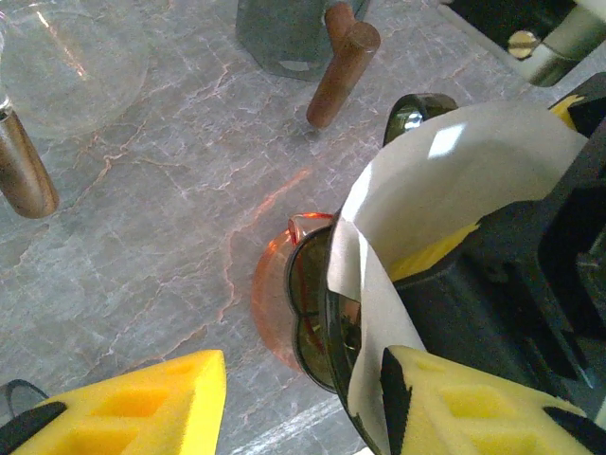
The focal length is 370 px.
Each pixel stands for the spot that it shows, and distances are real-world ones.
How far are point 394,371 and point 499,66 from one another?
34.0 cm

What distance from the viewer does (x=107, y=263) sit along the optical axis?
0.234 meters

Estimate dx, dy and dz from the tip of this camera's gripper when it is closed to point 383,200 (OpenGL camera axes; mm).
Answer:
(22, 42, -8)

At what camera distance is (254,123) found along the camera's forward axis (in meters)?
0.270

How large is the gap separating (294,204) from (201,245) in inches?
2.80

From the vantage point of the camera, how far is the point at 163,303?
0.777 feet

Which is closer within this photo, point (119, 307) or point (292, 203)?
point (119, 307)

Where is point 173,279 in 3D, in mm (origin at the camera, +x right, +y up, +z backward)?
(-81, -33, -241)

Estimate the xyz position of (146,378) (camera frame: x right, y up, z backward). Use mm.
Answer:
(-30, -30, -74)

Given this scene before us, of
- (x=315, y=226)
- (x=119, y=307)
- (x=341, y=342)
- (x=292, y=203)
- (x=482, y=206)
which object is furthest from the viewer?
(x=292, y=203)

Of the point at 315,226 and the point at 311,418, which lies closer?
the point at 315,226

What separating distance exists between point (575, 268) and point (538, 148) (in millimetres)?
39

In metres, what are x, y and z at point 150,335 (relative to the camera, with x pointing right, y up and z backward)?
(-0.093, -0.067, -0.232)

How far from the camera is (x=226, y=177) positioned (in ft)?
0.851

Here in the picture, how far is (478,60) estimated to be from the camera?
324mm

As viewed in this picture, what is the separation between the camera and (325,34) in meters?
0.230

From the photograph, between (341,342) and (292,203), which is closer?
(341,342)

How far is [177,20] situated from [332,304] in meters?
0.267

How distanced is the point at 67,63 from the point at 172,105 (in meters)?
0.073

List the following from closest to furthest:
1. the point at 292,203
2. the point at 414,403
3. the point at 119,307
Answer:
the point at 414,403
the point at 119,307
the point at 292,203

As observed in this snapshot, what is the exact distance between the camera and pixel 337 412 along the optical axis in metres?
0.249

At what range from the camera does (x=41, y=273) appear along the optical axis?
0.225 metres

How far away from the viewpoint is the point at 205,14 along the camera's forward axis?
0.907 feet

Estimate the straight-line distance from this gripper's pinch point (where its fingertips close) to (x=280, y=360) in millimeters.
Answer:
162

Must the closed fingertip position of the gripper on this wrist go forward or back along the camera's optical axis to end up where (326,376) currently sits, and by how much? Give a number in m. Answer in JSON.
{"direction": "forward", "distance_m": 0.064}

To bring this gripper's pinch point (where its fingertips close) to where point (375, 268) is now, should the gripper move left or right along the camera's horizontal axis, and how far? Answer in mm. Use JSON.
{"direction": "right", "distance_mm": 18}

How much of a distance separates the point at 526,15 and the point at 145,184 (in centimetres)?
22.7
